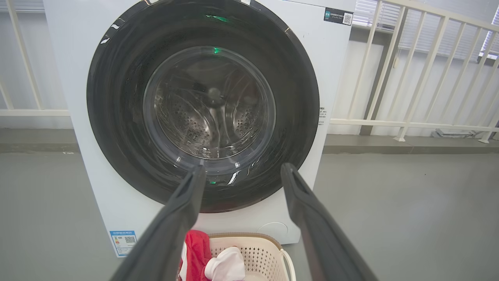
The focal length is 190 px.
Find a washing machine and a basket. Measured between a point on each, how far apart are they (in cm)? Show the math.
Washing machine: at (200, 78), depth ≈ 42.3 cm
Basket: at (264, 253), depth ≈ 55.3 cm
Offset in the image plane ≈ 48.6 cm
Depth offset = 55.3 − 42.3 = 13.0 cm
Total distance = √(offset in the image plane² + depth offset²) = √(48.6² + 13.0²) = 50.3 cm
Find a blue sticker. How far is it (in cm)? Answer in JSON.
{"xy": [123, 237], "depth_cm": 53.7}
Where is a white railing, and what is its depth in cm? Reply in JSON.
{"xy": [444, 15], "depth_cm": 129.8}
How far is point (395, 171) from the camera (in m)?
1.27
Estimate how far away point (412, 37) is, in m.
1.40
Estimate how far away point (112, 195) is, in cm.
47.4
